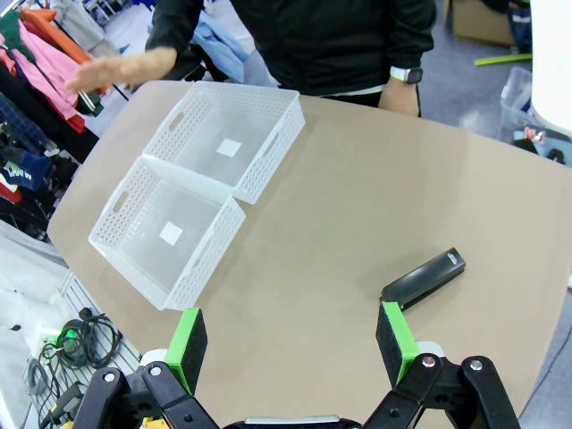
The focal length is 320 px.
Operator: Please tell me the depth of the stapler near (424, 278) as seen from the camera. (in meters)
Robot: 0.364
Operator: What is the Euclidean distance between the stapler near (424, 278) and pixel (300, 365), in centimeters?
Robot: 20.2
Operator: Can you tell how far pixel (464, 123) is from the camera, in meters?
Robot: 1.479
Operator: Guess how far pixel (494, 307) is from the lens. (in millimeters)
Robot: 352
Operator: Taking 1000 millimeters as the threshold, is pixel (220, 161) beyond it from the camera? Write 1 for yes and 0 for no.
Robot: 0
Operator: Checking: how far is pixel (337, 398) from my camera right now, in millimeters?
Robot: 378
